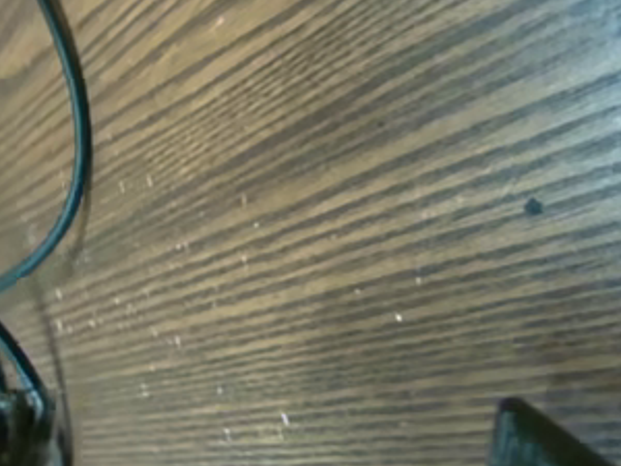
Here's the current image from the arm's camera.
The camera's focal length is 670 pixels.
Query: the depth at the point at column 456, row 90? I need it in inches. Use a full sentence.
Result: The camera is separated from the point at column 456, row 90 by 4.6 in.
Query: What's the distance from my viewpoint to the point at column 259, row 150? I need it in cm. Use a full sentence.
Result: Relative to the camera, the point at column 259, row 150 sits at a depth of 15.0 cm.
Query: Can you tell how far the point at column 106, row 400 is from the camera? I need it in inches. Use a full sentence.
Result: The distance between the lens and the point at column 106, row 400 is 8.2 in.
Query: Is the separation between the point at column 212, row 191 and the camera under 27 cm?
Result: Yes
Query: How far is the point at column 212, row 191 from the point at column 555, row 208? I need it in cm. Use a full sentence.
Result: As the crow flies, the point at column 212, row 191 to the point at column 555, row 208 is 8.2 cm.
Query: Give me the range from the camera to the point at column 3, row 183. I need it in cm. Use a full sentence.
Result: Measured from the camera, the point at column 3, row 183 is 23.2 cm away.
